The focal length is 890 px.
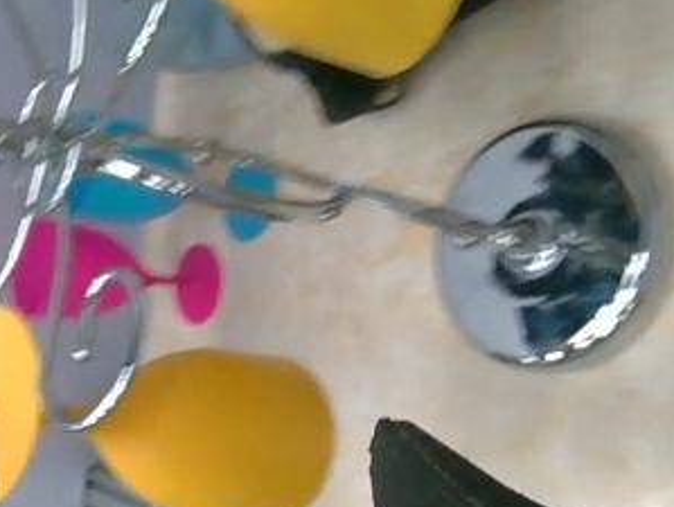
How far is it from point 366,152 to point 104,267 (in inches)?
8.93

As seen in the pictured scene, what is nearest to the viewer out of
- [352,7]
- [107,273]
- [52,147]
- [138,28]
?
[52,147]

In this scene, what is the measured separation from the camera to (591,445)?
0.502 m

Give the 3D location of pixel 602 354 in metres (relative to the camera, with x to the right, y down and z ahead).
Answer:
(0.143, 0.056, 0.503)

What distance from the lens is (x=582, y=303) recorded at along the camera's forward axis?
496 mm

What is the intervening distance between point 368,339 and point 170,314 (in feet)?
0.855

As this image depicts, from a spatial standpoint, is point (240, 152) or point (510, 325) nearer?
point (510, 325)

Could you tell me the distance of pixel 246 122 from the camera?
0.762m

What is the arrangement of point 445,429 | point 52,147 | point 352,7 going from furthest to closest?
point 445,429
point 352,7
point 52,147

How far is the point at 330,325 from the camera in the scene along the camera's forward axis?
661 mm

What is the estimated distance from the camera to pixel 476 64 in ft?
1.938

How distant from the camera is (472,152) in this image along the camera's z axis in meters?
0.584

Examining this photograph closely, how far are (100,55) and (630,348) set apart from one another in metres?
0.630

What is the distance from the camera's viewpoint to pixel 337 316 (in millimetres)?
658

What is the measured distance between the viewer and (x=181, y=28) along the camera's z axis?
79.1 cm

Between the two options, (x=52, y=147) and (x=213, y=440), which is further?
(x=213, y=440)

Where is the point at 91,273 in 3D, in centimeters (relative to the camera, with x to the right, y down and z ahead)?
(-19.6, 1.6, 68.7)

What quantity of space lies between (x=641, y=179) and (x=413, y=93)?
19.2 centimetres

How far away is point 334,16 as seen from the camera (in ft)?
1.152

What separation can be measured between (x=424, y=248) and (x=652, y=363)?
0.564 ft

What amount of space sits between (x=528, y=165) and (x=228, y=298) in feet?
1.033

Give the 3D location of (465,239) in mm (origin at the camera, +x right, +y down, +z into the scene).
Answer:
(74, -7, 540)

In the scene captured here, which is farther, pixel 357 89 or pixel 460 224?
pixel 357 89
